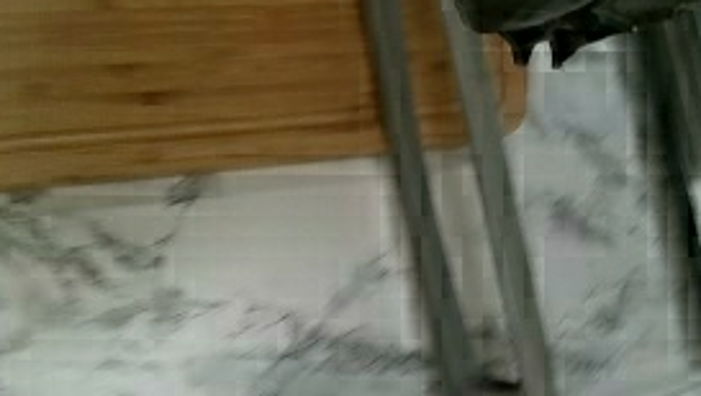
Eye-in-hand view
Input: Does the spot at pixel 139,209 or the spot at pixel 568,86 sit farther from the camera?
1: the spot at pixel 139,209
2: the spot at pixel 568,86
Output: 2
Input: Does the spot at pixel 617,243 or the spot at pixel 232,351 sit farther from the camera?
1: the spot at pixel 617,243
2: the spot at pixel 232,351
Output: 1
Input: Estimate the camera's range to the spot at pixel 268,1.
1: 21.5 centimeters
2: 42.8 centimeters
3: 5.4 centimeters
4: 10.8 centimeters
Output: 2
